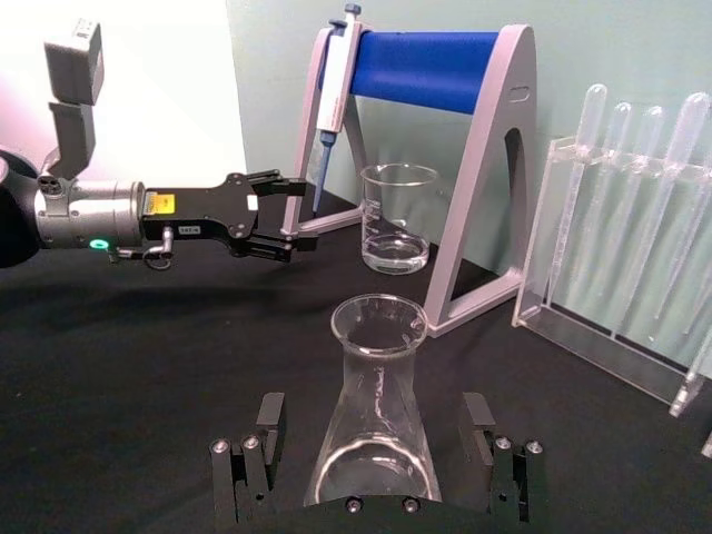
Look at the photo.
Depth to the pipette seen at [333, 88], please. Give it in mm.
~502 mm

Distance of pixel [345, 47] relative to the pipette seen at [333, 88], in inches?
~1.8 in

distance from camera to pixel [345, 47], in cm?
~48.5 cm

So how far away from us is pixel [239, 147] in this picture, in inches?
~44.0 in

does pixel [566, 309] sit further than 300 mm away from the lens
yes

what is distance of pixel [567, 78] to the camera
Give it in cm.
~41.3 cm

